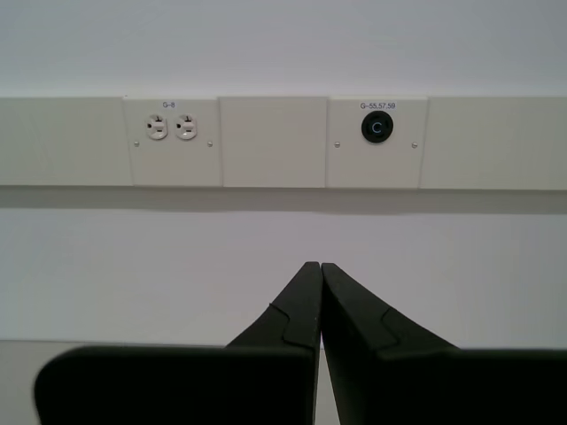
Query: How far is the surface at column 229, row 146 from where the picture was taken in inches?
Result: ~16.9 inches
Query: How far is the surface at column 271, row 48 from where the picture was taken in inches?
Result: ~16.9 inches
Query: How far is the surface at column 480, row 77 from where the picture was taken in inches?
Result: ~17.2 inches
